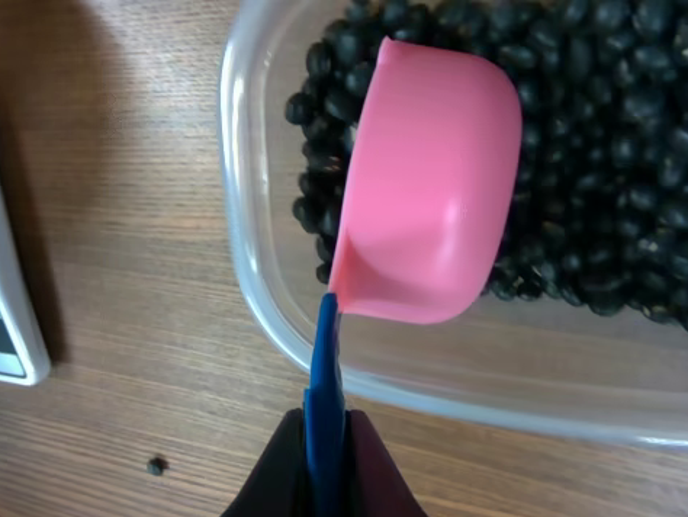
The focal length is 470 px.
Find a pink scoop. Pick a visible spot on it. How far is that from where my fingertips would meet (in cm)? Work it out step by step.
Where the fingertips would meet: pixel (326, 433), depth ≈ 9.5 cm
Pink scoop: pixel (440, 128), depth ≈ 11.1 cm
Forward = object depth − fingertip depth = 11.1 − 9.5 = 1.6 cm
Right of the fingertips ≈ 2.7 cm
Down from the fingertips ≈ -6.6 cm
Straight-line distance = √(forward² + right² + down²) = √(1.6² + 2.7² + (-6.6)²) = 7.3 cm
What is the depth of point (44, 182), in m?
0.242
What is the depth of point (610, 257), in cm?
13.9
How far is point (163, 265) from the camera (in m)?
0.232
